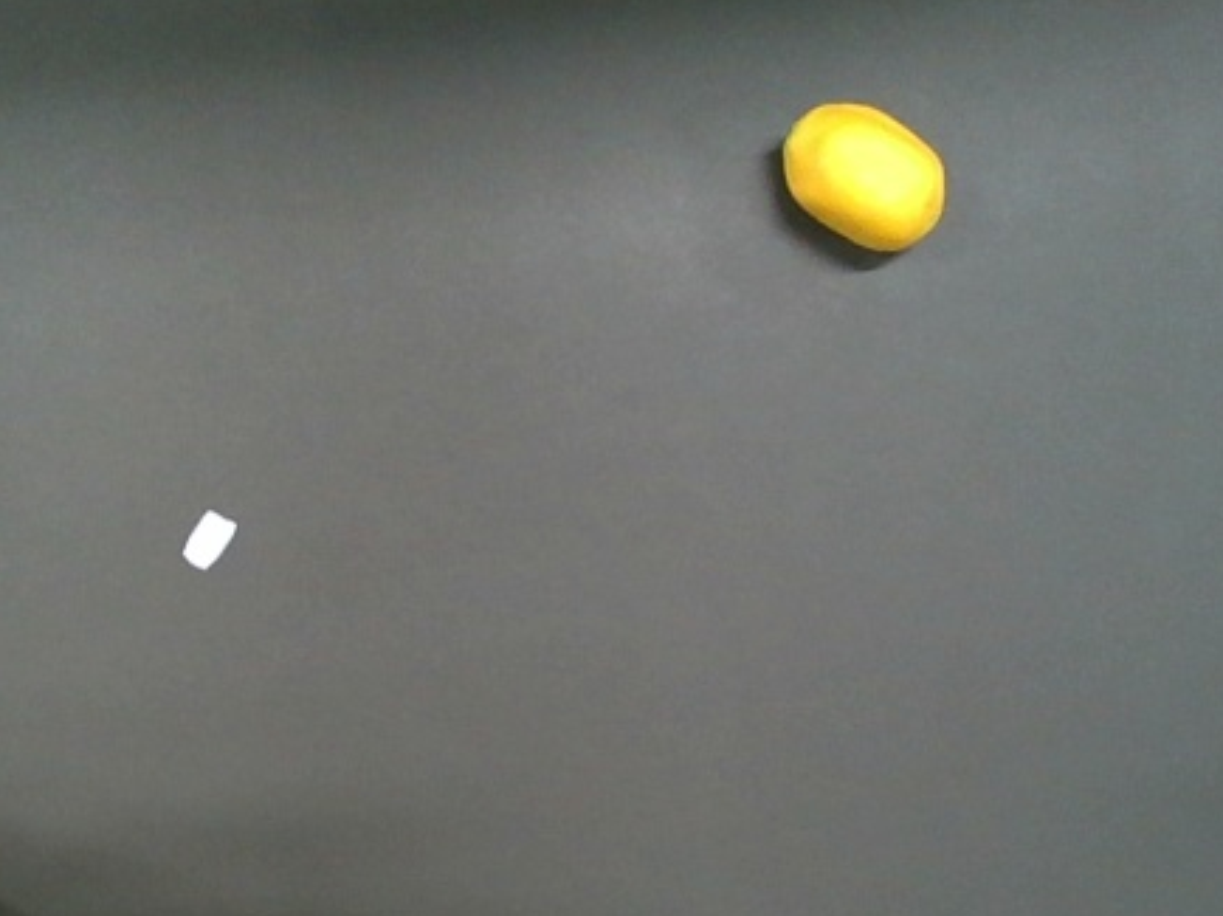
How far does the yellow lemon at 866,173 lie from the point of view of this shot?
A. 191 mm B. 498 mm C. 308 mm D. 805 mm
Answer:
B
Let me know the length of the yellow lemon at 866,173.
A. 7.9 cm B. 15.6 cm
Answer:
A
